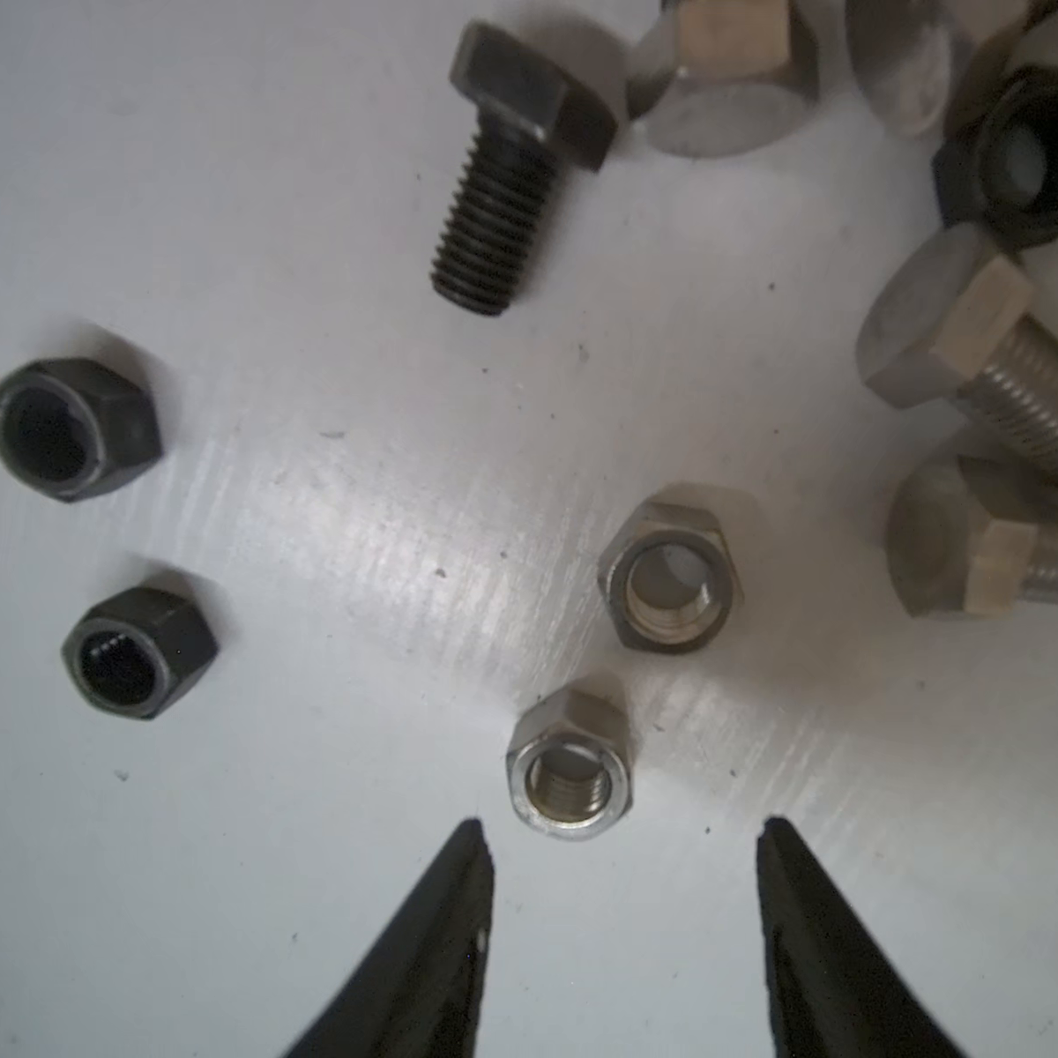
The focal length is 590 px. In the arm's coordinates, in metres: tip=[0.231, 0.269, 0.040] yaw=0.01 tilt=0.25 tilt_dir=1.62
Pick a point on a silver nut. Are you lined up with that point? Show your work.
Silver nut: pixel (569, 774)
Going straight down, the gripper lands at: (615, 780)
Offset right in the image ≈ -0.009 m
Offset up in the image ≈ -0.003 m
Image right, in the arm's axes = (cos(yaw), sin(yaw)) = (cos(0.01), sin(0.01)) = (1.000, 0.010)
Image up, in the arm's axes = (-sin(yaw), cos(yaw)) = (-0.010, 1.000)
Move = offset right * image right + offset up * image up = -0.009 * (1.000, 0.010) + (-0.003) * (-0.010, 1.000) = (-0.009, -0.003) m
New position = tip + move = (0.231, 0.269) + (-0.009, -0.003) = (0.222, 0.266) m
Length of the move = sqrt((-0.009)^2 + (-0.003)^2) = 0.009 m
Lined up (within 0.02 m)? 0.009 < 0.02, so yes
